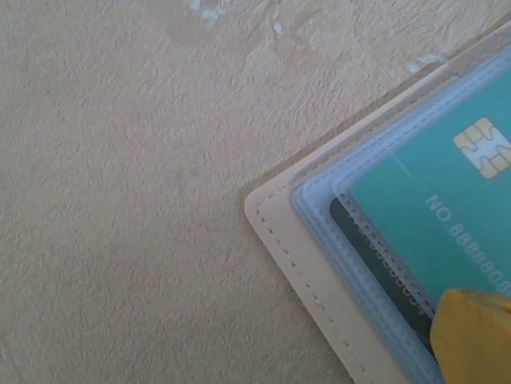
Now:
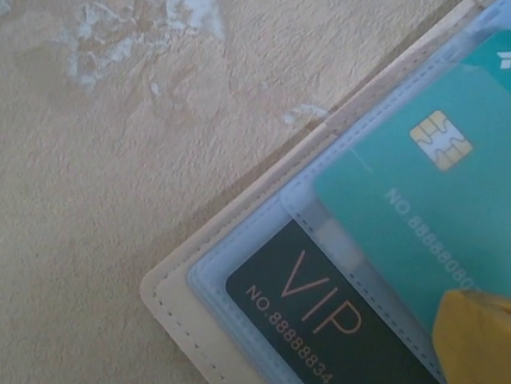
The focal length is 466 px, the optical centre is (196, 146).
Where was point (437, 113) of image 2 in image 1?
moved
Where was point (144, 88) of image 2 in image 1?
[267, 27]
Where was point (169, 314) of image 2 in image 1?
[274, 251]
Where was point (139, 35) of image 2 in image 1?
out of view
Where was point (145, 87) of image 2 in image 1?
[268, 26]
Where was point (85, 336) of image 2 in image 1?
[184, 267]
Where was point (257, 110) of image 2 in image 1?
[382, 56]
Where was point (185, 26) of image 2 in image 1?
out of view
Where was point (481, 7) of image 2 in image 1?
out of view
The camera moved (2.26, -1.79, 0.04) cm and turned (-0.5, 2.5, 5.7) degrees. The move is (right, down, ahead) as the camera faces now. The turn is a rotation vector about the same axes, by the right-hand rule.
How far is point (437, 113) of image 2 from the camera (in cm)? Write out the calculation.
Match in image 1: it moved, so can't triangulate
Depth ≈ 9.9 cm
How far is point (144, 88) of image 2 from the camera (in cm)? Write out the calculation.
Match in image 1: (267, 27)
Lens distortion: small
Corrected for the turn = (267, 27) rotated by (0.5, -2.5, -5.7) degrees = (234, 18)
Parallax in x = 234 − 144 = 90 px
Pixels from centre = 234 − 196 = 38 px
Depth = (focal length × move right − pixels from centre × move ahead) / parallax = (466 × 2.26 − 38 × 0.04) / 90 = (1053.16 − 1.52) / 90 = 1051.64 / 90 = 11.7 cm
